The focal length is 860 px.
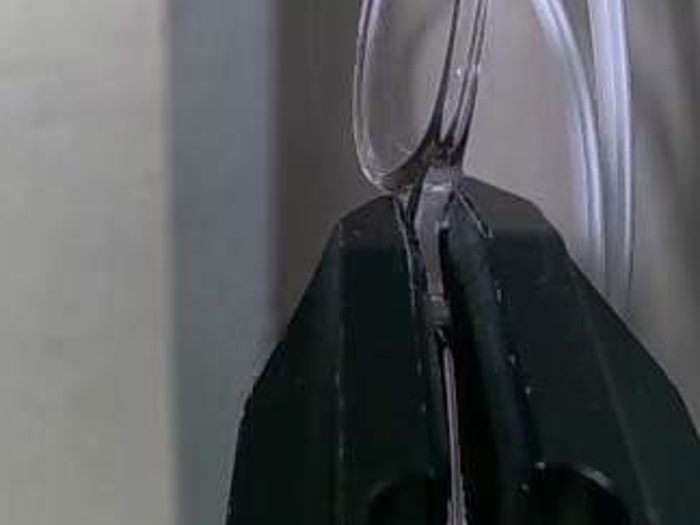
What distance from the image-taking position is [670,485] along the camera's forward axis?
0.063 meters

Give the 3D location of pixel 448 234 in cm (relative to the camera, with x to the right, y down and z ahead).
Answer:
(1.0, -0.3, 8.4)

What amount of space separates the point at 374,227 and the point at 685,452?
3.4 centimetres

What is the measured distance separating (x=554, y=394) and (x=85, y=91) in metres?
0.102

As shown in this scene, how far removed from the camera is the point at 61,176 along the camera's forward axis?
0.451 ft

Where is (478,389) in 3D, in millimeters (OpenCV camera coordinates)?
(10, 10, 69)

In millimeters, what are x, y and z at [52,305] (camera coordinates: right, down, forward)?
(-46, 6, 134)

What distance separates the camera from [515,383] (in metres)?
0.066

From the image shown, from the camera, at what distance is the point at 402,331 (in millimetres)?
71

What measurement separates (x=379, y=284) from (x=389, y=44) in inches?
2.06

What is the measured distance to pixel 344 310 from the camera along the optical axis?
0.073m

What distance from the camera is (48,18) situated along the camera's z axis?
5.60 inches

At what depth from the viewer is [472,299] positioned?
0.243 ft

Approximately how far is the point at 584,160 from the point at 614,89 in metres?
0.011

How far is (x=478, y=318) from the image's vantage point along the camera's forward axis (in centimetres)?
7.2

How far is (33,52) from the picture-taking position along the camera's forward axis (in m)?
0.142
